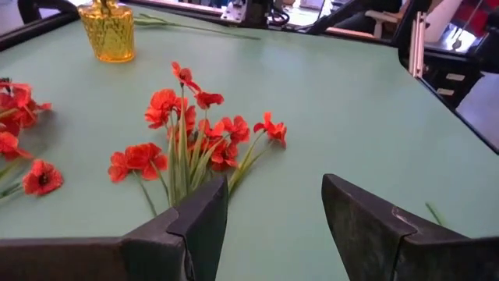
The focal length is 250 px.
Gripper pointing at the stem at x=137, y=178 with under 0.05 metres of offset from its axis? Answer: No.
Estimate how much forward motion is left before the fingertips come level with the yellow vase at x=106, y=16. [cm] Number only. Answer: 30.4
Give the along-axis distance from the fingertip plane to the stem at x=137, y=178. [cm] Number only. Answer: 11.0
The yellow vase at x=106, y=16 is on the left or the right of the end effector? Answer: left
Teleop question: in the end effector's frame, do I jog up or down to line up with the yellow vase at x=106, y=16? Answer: up
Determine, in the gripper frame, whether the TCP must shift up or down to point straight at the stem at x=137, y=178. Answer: down
